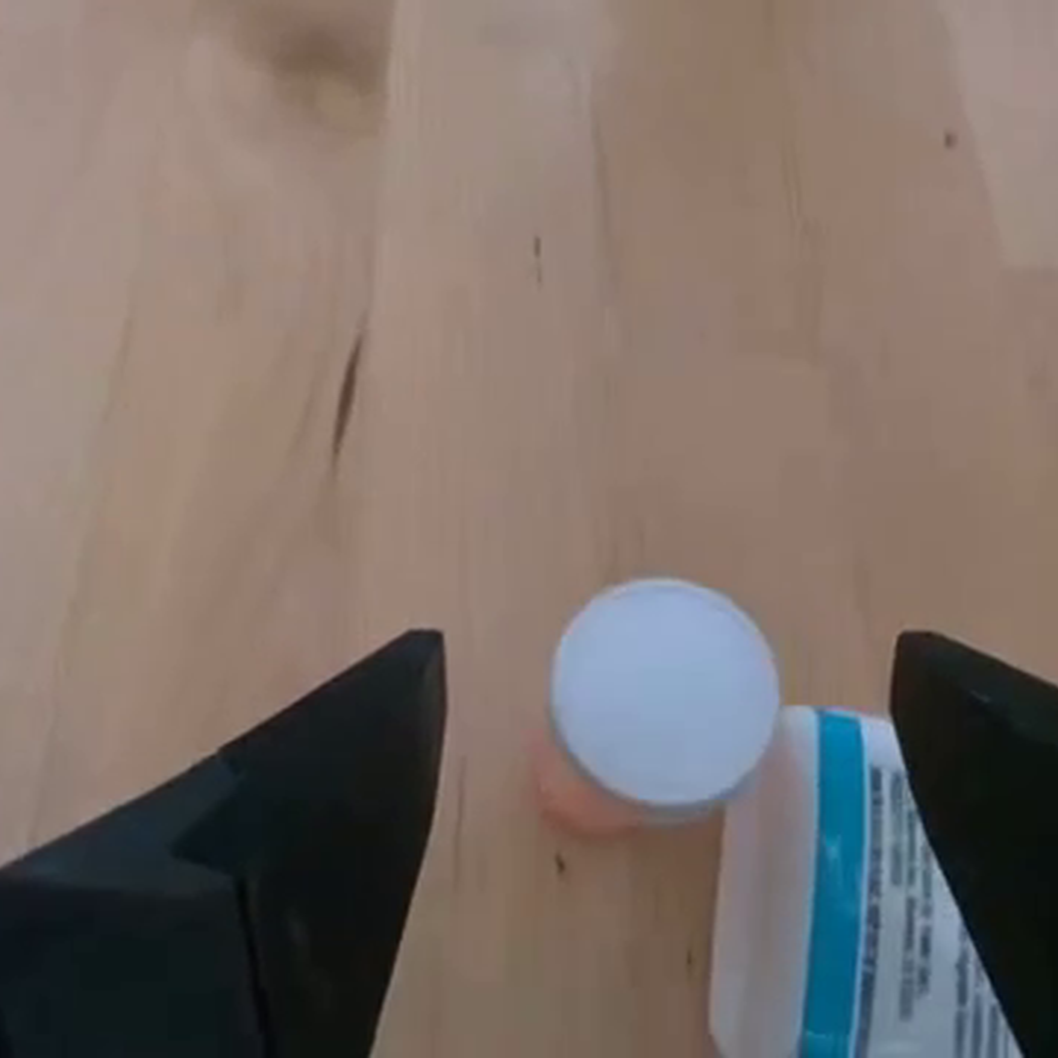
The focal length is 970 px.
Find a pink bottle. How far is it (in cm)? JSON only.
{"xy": [659, 703], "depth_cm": 10.5}
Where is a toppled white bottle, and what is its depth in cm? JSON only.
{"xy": [850, 897], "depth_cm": 12.1}
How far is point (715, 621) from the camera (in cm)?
11.0
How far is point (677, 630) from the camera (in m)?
0.11
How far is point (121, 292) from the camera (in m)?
0.19
